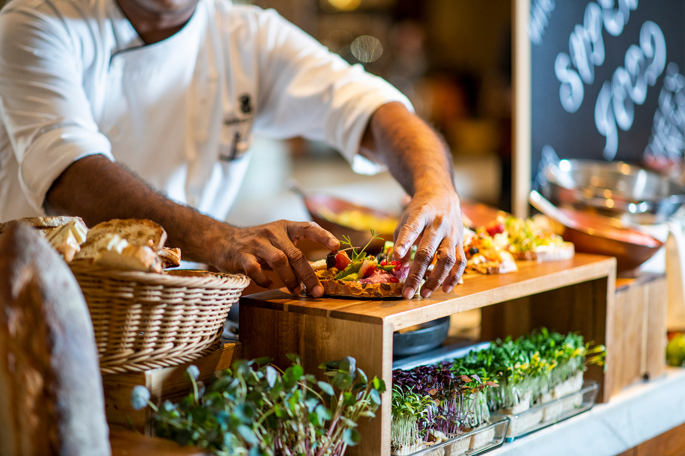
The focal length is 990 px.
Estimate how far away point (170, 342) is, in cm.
119.7
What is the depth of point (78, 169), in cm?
147.2
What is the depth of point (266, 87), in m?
1.97
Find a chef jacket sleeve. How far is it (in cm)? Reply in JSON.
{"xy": [315, 92], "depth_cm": 189.5}
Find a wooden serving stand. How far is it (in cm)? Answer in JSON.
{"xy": [158, 387], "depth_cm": 120.3}
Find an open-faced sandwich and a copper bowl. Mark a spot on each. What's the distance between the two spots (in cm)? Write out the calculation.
Open-faced sandwich: at (361, 272), depth ≈ 135.0 cm
Copper bowl: at (600, 234), depth ≈ 177.0 cm
Offset in the image plane ≈ 43.8 cm
Depth offset = 177.0 - 135.0 = 42.0 cm
Distance = sqrt(offset in the image plane^2 + depth offset^2) = sqrt(43.8^2 + 42.0^2) = 60.7 cm
